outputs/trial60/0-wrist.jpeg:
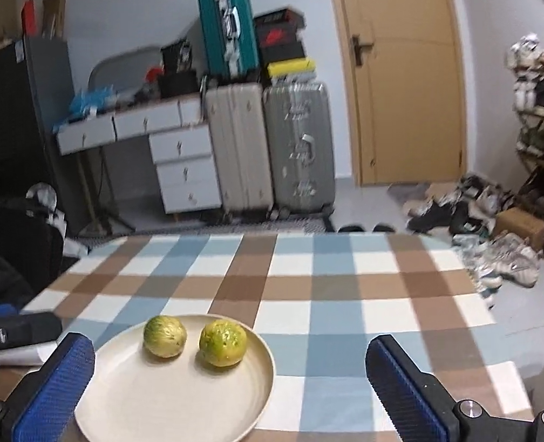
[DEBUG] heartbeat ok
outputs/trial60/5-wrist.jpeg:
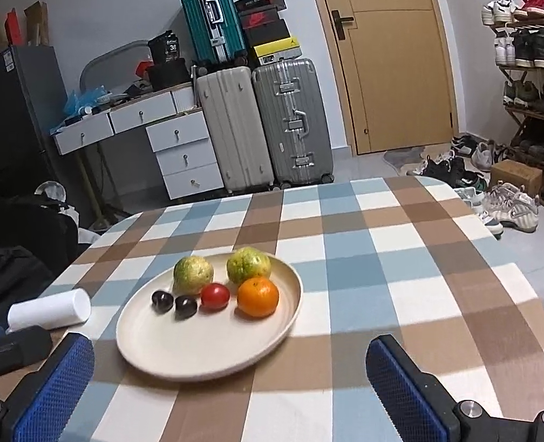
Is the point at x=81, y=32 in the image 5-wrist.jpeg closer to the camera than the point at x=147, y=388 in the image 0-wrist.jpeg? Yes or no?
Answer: no
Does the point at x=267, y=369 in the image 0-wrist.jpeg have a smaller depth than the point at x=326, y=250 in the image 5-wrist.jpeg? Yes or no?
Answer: yes
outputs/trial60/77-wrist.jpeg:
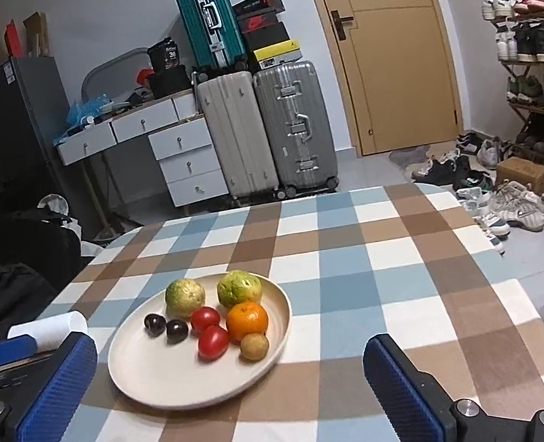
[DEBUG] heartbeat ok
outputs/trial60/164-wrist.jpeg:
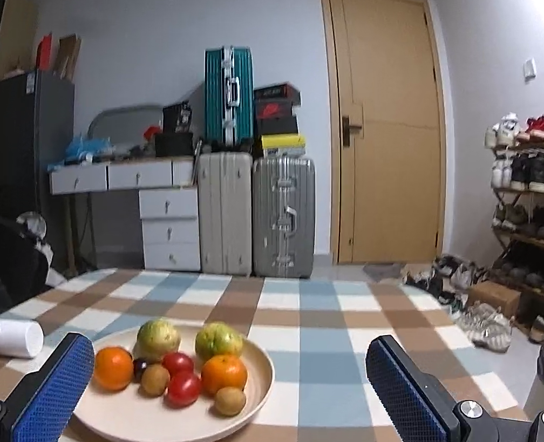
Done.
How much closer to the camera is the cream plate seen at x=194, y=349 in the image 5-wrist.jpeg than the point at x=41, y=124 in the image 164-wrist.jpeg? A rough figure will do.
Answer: 1.5m
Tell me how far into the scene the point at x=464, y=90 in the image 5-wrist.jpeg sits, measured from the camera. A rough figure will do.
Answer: 2.1m
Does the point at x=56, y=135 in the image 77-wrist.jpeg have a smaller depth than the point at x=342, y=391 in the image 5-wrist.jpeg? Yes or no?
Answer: no
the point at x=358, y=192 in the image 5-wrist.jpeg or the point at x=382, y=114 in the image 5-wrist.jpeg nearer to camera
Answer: the point at x=358, y=192 in the image 5-wrist.jpeg
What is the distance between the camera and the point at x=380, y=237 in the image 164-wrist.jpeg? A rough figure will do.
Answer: 2.5m
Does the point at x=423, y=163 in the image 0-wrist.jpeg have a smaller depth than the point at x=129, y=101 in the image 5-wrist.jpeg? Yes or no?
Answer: no
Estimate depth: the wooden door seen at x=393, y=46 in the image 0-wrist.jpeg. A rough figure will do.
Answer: 2.0m
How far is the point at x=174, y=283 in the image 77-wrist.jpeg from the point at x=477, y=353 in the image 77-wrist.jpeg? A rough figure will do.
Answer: 0.3m
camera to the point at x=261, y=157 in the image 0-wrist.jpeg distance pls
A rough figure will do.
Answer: 1.8m
